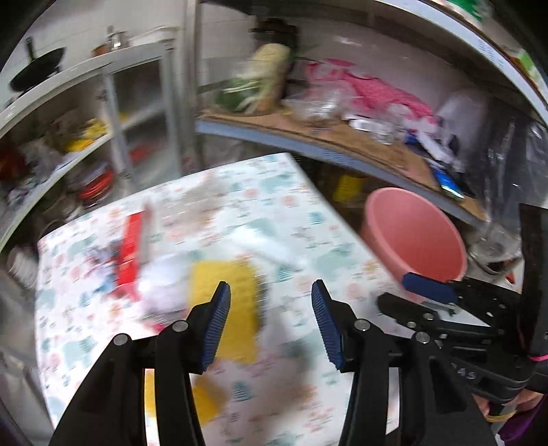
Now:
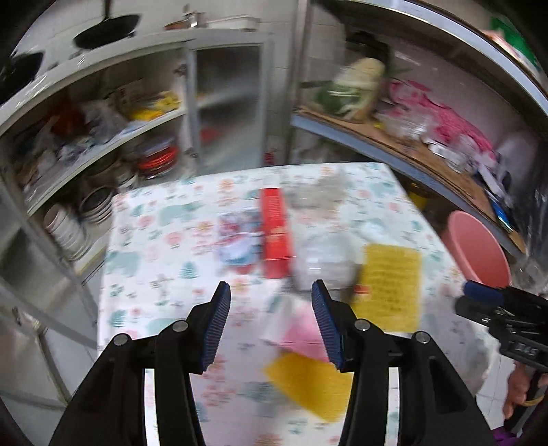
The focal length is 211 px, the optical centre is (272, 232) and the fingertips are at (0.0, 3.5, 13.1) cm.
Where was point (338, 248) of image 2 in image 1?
[175, 268]
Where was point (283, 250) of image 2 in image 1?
[129, 276]
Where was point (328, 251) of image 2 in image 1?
[164, 274]
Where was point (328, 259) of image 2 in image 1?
[161, 282]
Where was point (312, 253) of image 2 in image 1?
[148, 278]
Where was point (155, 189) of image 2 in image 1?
[65, 228]
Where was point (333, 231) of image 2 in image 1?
[202, 244]
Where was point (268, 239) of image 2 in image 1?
[120, 267]
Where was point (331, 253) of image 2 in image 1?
[166, 275]
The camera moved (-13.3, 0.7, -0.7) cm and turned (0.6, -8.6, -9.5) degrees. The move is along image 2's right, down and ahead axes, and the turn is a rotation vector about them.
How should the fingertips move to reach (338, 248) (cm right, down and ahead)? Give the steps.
Match in image 1: (175, 268)
Lens distortion: too large to triangulate
Estimated depth ≈ 19.2 cm
Right of the camera ≈ 6.2 cm
Down from the camera ≈ 1.5 cm
Offset = (right, down, depth) - fingertips = (6.2, 1.5, 19.2) - (0.0, 3.5, 13.1) = (6.2, -2.0, 6.1) cm
Is that point where the fingertips would close? no
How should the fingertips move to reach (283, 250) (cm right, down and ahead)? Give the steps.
Match in image 1: (129, 276)
Lens distortion: too large to triangulate
Estimated depth ≈ 20.3 cm
Right of the camera = (x - centre x) · depth / focal length = (283 - 272) · 20.3 / 211 = 1.1 cm
Down from the camera = (y - centre y) · depth / focal length = (250 - 232) · 20.3 / 211 = 1.7 cm
Offset = (right, down, depth) - fingertips = (1.1, 1.7, 20.3) - (0.0, 3.5, 13.1) = (1.1, -1.8, 7.2) cm
Is that point where the fingertips would close? no
